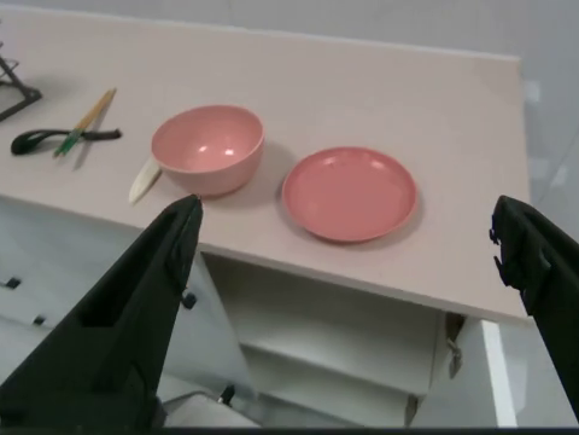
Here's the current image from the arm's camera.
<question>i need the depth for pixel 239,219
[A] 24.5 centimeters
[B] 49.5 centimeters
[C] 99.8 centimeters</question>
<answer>B</answer>
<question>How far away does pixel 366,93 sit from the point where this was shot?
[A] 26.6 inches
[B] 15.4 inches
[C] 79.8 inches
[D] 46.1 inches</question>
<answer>A</answer>
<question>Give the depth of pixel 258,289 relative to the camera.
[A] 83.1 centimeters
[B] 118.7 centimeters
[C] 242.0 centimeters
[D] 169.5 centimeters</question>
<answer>A</answer>
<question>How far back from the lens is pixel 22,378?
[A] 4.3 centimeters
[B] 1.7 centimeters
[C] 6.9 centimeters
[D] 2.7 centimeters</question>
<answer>C</answer>
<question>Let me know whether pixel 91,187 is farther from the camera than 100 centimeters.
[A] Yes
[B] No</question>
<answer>B</answer>
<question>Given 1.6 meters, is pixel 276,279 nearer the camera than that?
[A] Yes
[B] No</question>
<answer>A</answer>
